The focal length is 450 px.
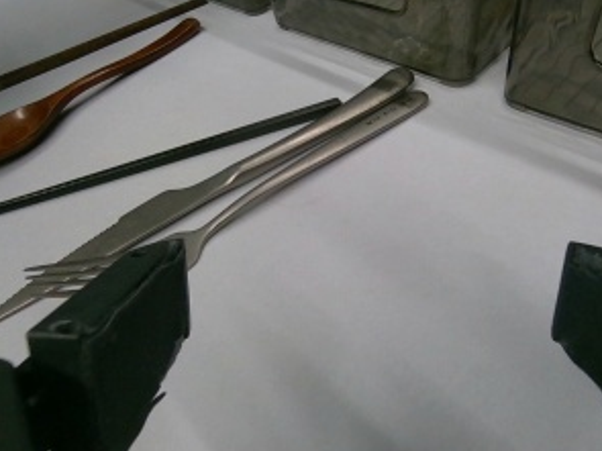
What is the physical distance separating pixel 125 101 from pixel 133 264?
0.762 ft

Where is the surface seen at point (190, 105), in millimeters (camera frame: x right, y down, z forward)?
(-64, -70, 263)

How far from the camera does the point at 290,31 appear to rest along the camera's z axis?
29.5 centimetres

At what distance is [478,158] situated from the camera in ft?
0.62

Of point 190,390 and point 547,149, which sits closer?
point 190,390

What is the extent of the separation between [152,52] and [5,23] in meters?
0.21

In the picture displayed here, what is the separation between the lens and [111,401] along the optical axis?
0.212ft

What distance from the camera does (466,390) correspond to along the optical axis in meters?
0.13

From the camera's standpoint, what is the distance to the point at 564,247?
0.501 feet

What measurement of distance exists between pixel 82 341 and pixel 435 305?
0.12 metres

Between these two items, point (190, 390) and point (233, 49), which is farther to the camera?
point (233, 49)

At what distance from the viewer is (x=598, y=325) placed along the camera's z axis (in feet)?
0.25

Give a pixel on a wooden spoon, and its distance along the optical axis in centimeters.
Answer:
(17, 125), 26.2 centimeters

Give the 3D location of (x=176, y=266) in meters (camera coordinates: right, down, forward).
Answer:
(-0.023, 0.008, 0.086)

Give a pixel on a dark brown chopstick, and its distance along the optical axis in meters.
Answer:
(47, 64), 0.334 meters

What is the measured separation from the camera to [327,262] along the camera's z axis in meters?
0.17

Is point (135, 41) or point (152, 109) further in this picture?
point (135, 41)

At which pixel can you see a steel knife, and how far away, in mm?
[201,190], 208 mm

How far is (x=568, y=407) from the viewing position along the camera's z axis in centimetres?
12.0
